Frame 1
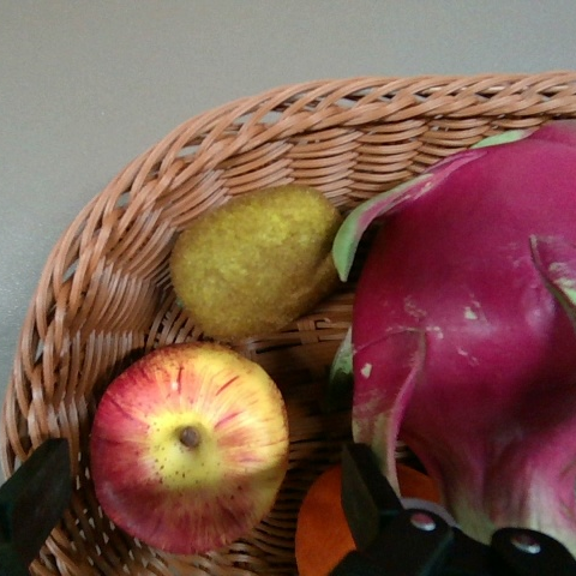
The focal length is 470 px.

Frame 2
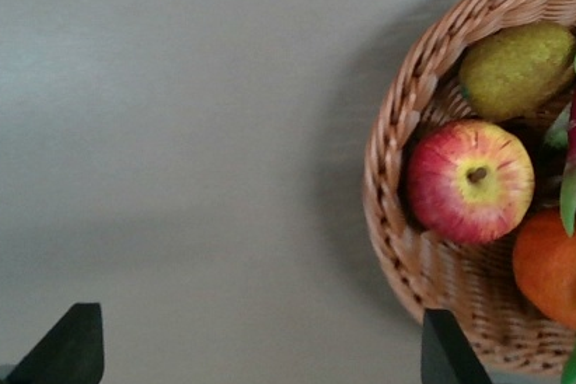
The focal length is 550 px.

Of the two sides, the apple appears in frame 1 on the left.
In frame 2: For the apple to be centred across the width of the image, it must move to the left.
